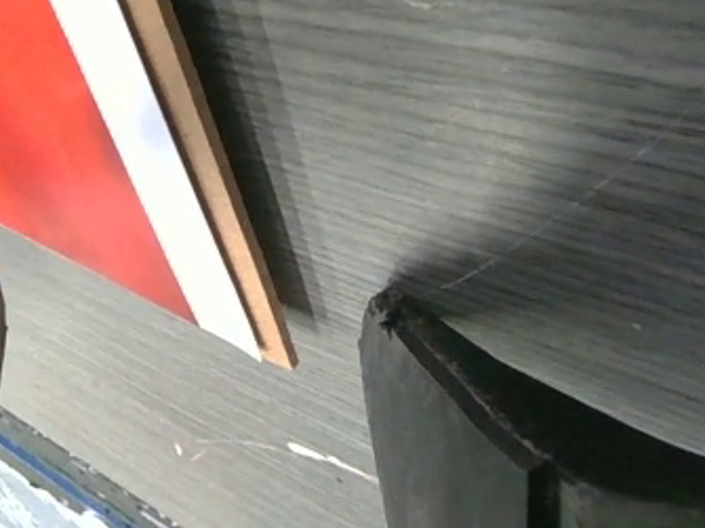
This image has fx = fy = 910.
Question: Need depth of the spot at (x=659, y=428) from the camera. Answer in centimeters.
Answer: 13.7

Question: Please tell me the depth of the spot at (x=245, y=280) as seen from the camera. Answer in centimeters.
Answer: 16.0

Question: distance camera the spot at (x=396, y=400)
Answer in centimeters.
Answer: 12.8

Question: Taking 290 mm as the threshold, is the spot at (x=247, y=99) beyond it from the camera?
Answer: no

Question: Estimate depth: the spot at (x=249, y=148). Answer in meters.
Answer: 0.140

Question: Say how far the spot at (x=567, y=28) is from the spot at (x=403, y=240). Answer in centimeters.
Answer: 5.0

